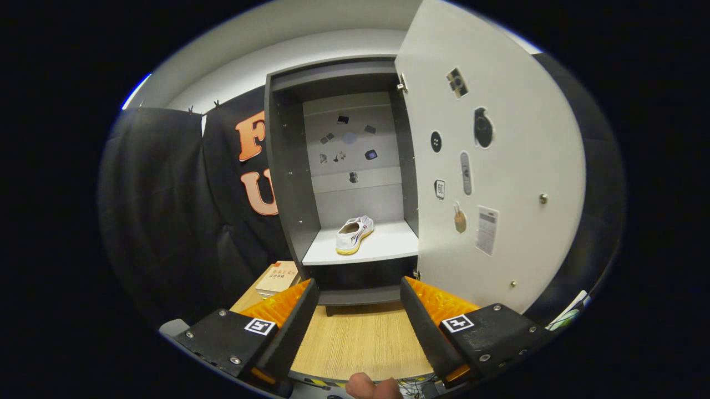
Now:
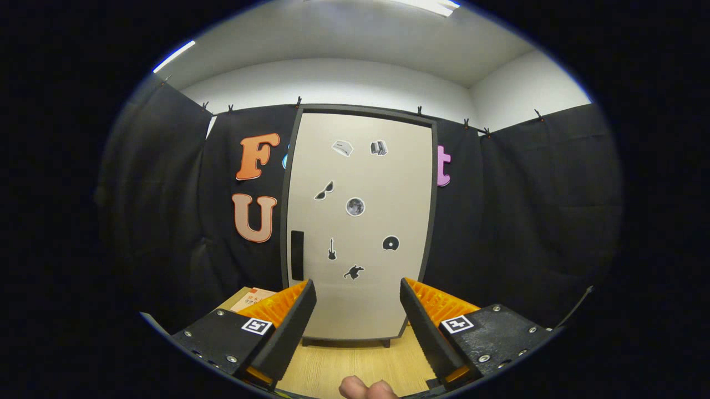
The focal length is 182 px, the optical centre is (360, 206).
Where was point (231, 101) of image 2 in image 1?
[216, 98]
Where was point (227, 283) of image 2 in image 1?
[256, 264]
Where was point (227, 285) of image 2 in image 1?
[256, 266]
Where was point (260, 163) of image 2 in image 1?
[258, 140]
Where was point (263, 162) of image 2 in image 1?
[260, 138]
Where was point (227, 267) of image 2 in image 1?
[253, 248]
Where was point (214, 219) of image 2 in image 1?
[230, 204]
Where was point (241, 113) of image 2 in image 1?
[228, 104]
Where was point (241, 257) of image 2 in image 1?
[263, 235]
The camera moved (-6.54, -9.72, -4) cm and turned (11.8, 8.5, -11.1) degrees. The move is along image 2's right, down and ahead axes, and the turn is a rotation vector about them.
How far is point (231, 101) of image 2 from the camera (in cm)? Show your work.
In image 1: (216, 98)
Lens distortion: too large to triangulate
Estimated depth ≈ 102.9 cm
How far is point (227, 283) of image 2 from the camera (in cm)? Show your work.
In image 1: (256, 264)
Lens distortion: too large to triangulate
Estimated depth ≈ 86.4 cm
